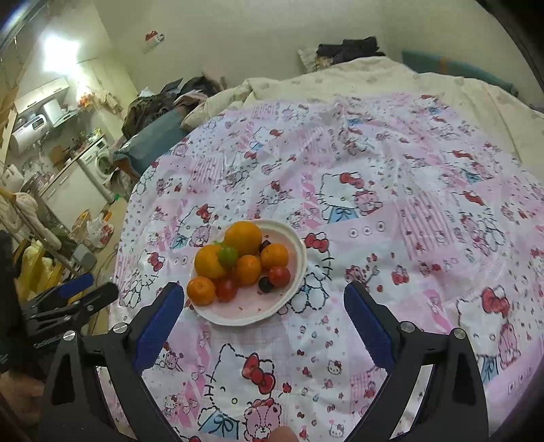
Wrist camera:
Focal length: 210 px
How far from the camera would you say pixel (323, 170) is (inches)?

About 17.2 inches

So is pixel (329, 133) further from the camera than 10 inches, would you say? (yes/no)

Yes

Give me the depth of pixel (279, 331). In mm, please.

About 244 millimetres

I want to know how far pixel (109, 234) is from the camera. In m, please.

About 1.622 metres

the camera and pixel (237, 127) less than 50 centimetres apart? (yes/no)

No

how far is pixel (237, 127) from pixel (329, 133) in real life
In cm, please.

About 32.1 centimetres

